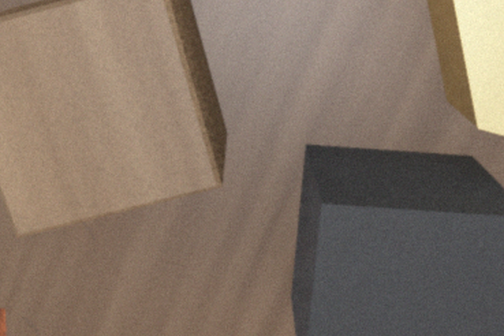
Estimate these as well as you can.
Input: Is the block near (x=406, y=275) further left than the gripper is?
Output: no
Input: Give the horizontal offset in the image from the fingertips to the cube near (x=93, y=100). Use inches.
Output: left by 1.0 in
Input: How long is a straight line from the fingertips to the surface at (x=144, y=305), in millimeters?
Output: ~33 mm
